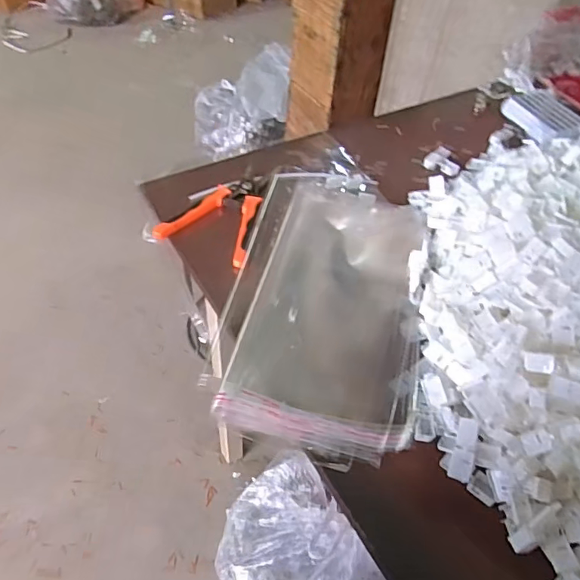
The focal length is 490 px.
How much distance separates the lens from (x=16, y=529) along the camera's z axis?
1045mm

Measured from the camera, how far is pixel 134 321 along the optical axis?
148.2cm

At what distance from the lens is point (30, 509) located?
1.071 m

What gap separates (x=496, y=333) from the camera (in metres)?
0.471

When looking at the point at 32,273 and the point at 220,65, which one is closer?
the point at 32,273

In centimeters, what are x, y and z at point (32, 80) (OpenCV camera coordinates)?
(-122.2, -99.3, 231.9)

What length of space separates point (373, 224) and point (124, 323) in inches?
41.02

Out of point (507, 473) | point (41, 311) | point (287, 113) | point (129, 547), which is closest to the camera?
point (507, 473)

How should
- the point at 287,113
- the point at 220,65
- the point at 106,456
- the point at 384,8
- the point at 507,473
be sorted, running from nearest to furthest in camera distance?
1. the point at 507,473
2. the point at 106,456
3. the point at 384,8
4. the point at 287,113
5. the point at 220,65

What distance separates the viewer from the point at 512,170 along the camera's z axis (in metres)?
0.643

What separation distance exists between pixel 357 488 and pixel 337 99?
1.266 metres

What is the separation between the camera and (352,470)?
1.480ft

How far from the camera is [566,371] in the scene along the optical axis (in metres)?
0.423

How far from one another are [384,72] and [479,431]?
1258 mm

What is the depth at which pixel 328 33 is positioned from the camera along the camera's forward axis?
136.2 cm

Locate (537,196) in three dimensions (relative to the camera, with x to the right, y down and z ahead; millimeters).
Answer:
(288, -109, 571)

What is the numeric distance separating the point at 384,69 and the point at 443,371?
119.7cm

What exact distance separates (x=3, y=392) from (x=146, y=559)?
60.1 centimetres

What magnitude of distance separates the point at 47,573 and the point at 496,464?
965 millimetres

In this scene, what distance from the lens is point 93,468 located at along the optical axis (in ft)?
3.705

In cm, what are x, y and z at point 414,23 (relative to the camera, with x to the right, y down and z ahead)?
(32.5, -69.7, 128.2)

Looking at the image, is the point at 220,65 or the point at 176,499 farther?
the point at 220,65

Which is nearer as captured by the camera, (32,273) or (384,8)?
(384,8)
